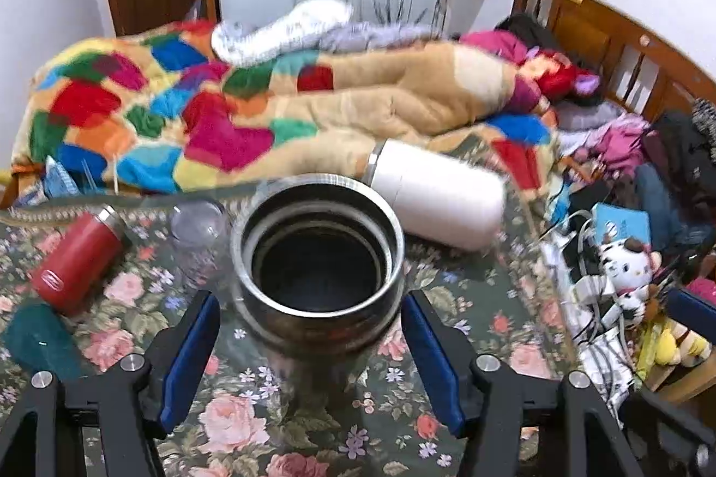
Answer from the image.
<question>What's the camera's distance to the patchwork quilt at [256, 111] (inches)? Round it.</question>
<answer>27 in</answer>
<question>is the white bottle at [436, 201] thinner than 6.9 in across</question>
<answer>yes</answer>
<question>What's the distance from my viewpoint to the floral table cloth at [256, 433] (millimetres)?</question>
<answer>229 mm</answer>
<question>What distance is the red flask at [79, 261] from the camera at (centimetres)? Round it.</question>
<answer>28 cm</answer>
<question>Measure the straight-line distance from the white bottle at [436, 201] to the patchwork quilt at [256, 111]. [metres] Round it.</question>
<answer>0.49 m</answer>
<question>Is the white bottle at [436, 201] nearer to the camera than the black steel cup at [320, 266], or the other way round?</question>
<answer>the black steel cup</answer>
